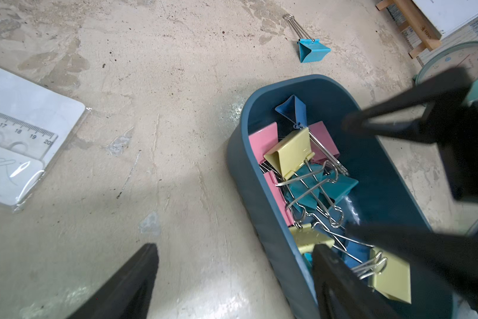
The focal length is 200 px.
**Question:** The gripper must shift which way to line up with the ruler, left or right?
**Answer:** left

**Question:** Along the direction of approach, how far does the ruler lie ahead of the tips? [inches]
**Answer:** 2.4 inches

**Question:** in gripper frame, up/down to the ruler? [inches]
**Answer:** up by 1.0 inches

